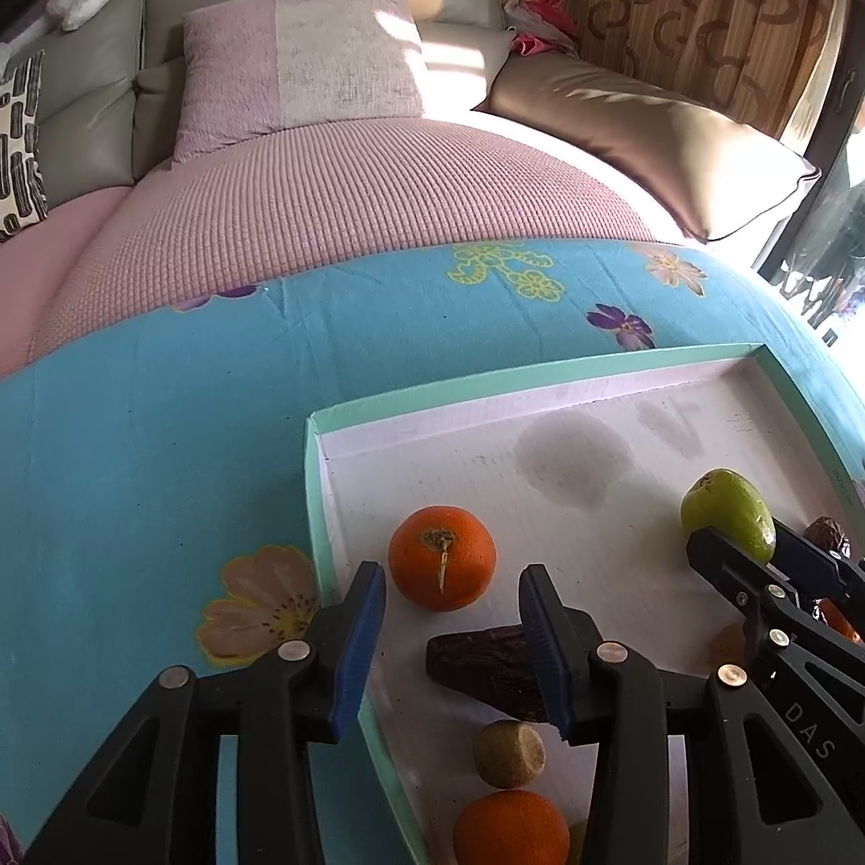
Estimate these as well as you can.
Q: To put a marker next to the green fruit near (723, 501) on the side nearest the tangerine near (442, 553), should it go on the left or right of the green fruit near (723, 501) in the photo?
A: Left
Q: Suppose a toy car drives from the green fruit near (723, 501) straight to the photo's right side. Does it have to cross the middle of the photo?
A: No
